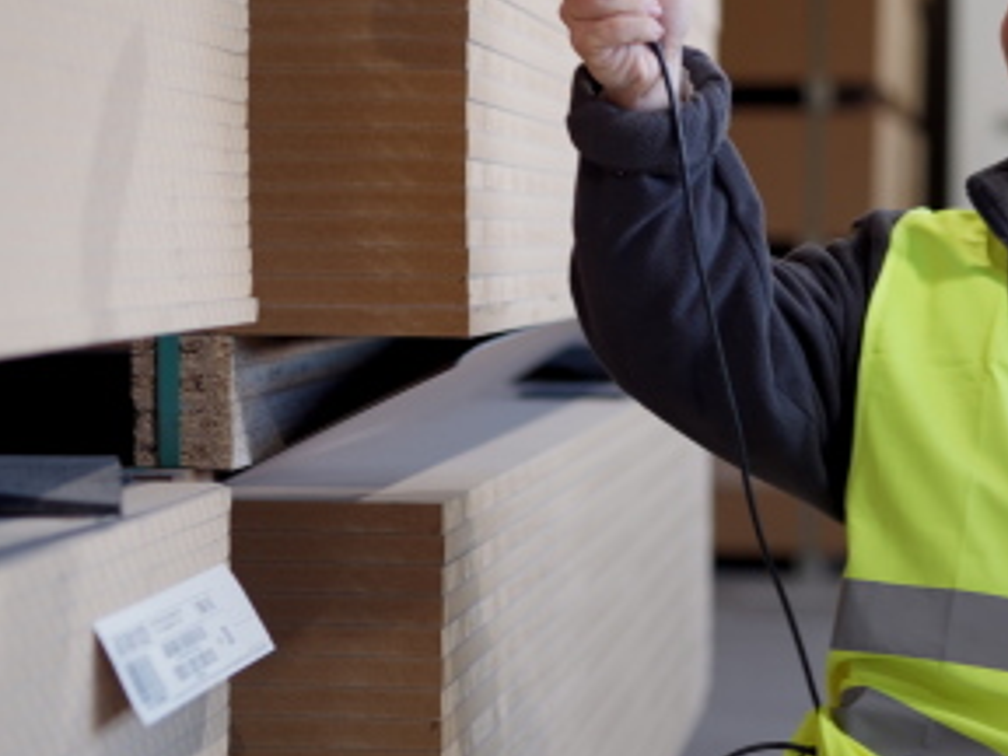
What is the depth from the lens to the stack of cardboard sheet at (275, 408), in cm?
146.9
